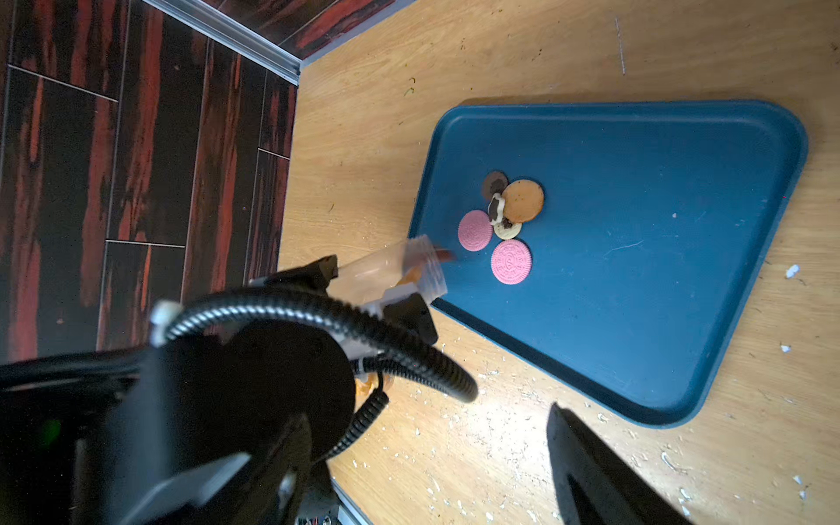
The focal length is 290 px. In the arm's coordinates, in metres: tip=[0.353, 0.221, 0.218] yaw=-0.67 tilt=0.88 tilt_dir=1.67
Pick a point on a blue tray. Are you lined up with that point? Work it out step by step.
Blue tray: at (659, 295)
Where the gripper would land if it went straight down: (584, 349)
Gap right in the picture ≈ 0.054 m
Gap up in the picture ≈ 0.043 m
Picture right, in the arm's axes = (cos(yaw), sin(yaw)) = (cos(-0.67), sin(-0.67)) = (0.784, -0.621)
Picture up, in the arm's axes = (-sin(yaw), cos(yaw)) = (0.621, 0.784)
Move = gap right × picture right + gap up × picture up = 0.054 × (0.784, -0.621) + 0.043 × (0.621, 0.784) = (0.069, 0.000) m
New position = tip + move = (0.353, 0.221) + (0.069, 0.000) = (0.422, 0.221) m
Length of the move = √(0.069² + 0.000²) = 0.069 m
Lined up (within 0.02 m)? 0.069 ≥ 0.02, so no
